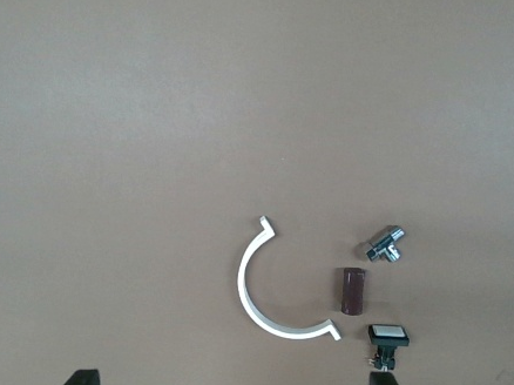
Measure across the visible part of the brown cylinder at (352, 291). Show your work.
True size ≈ 6.5 cm
Edge pixels: (351, 315), (354, 268)
Size in the image = √((354 - 351)² + (315 - 268)²) = 47 px
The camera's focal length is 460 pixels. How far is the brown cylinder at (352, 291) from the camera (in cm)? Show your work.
Distance from the camera = focal length × true size / size in the image = 460 × 6.5 / 47 = 63.6 cm
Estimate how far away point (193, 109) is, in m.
0.612
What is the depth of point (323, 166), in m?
0.616
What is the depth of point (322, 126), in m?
0.609
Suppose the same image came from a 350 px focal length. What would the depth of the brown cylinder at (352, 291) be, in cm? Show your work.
Distance from the camera = focal length × true size / size in the image = 350 × 6.5 / 47 = 48.4 cm
